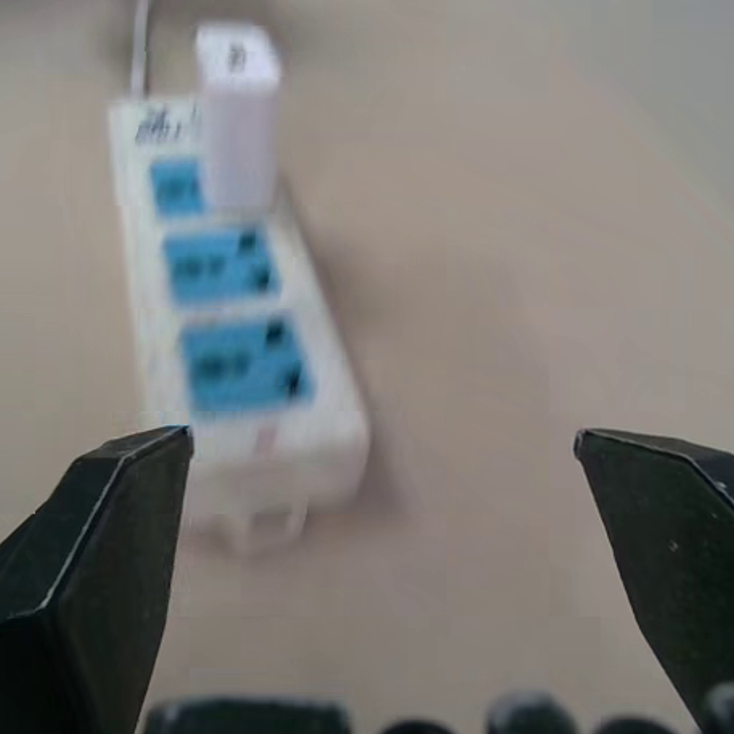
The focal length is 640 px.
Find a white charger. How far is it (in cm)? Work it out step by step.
Location: (232, 110)
Edges: (202, 118), (277, 114)
Apparent span = sqrt((277 - 202)**2 + (118 - 114)**2) = 75 px
True span ~ 2.4 cm
Distance from the camera = focal length * true span / apparent span = 640 * 2.4 / 75 = 20.5 cm
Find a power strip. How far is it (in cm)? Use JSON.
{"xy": [238, 330], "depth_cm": 19.2}
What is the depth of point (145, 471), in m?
0.08
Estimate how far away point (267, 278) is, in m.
0.21
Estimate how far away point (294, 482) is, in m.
0.18
